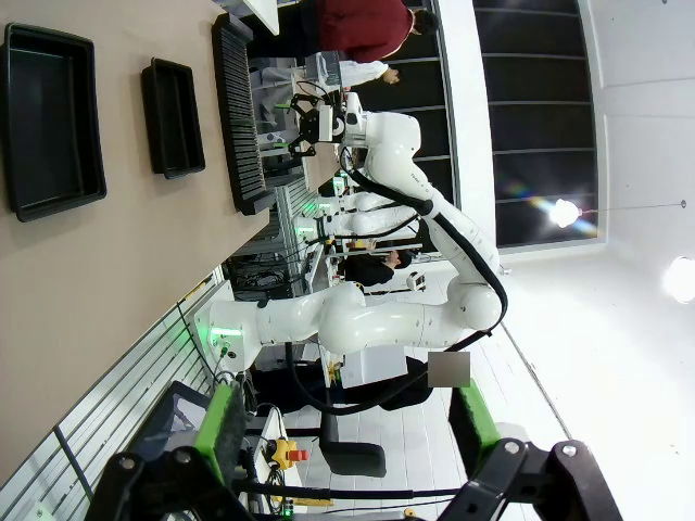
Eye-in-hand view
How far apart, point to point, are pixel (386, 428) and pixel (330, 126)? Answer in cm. 245 centimetres.
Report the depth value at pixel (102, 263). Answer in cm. 40 centimetres.
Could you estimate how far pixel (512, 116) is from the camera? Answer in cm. 463 centimetres.
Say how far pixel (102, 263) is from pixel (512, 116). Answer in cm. 528 centimetres.
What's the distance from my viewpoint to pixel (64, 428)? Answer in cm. 42 centimetres.
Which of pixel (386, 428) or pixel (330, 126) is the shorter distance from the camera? Pixel (330, 126).
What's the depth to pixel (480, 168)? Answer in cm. 488 centimetres.
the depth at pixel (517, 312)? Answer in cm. 390 centimetres.
